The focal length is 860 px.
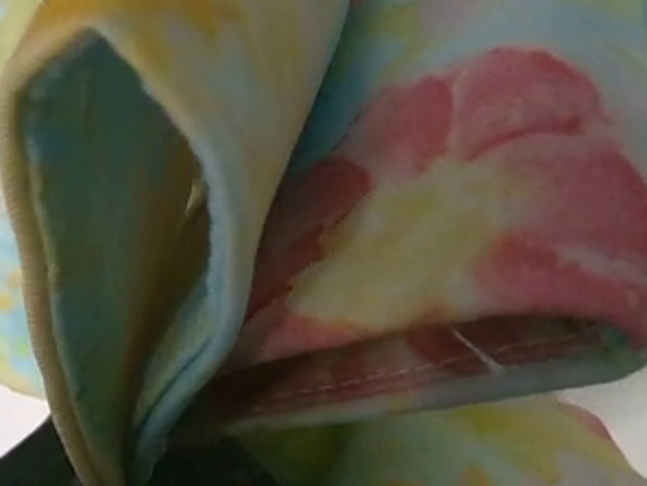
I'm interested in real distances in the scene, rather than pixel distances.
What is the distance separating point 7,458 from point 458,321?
0.219 ft

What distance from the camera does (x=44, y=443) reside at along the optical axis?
9.5 cm

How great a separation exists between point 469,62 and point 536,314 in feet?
0.157

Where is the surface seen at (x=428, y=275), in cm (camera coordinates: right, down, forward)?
(1.5, 0.5, 12.9)

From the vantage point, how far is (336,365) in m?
0.123

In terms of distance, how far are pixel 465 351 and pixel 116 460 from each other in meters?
0.055

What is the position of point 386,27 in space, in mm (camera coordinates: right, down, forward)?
(11, -39, 160)

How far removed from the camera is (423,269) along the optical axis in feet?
0.427

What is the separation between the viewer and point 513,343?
127mm

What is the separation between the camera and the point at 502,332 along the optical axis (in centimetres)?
12.7

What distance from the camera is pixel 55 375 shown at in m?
0.086

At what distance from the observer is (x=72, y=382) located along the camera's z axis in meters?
0.087

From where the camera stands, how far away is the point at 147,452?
9.4 cm

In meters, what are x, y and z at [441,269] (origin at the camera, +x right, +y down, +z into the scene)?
(0.017, 0.004, 0.130)

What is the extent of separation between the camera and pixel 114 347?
94 millimetres
